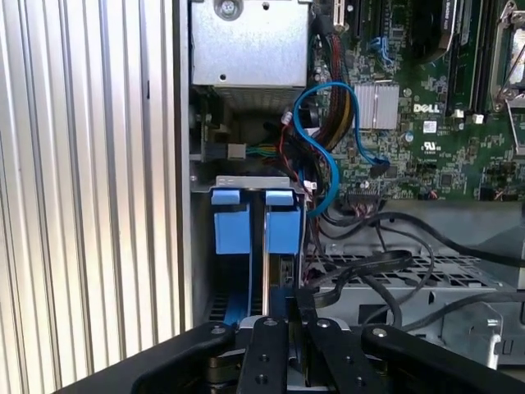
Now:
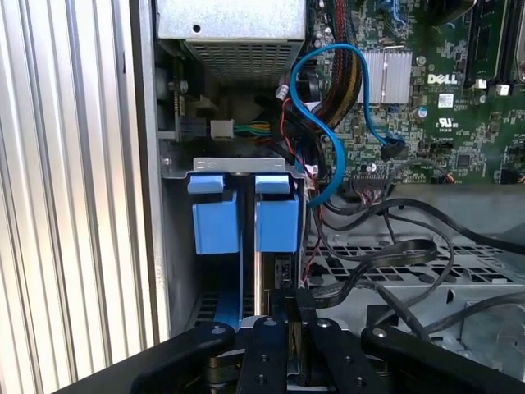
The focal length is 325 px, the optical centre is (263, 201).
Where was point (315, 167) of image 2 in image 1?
[314, 183]
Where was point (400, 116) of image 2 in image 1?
[390, 139]
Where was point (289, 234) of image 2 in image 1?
[293, 239]
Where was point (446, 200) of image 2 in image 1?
[432, 214]
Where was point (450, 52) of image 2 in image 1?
[433, 85]
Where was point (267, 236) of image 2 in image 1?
[274, 241]
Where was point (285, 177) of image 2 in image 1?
[290, 192]
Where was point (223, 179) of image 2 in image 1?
[239, 193]
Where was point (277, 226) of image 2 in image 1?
[282, 232]
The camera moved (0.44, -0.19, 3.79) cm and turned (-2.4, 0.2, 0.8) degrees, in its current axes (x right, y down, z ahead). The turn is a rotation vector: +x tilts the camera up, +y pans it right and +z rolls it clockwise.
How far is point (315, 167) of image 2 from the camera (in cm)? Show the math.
Match in image 1: (314, 183)
Lens distortion: small
With the camera's turn undone = (314, 183) rotated by (2.4, -0.2, -0.8) degrees = (313, 169)
Shift in x = 313 - 315 = -2 px, too small to triangulate
Depth ≈ 23.4 cm
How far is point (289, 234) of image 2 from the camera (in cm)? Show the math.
Match in image 1: (293, 239)
Lens distortion: small
With the camera's turn undone = (293, 239) rotated by (2.4, -0.2, -0.8) degrees = (292, 225)
Shift in y = 225 - 234 = -9 px, too small to triangulate
Depth ≈ 16.3 cm
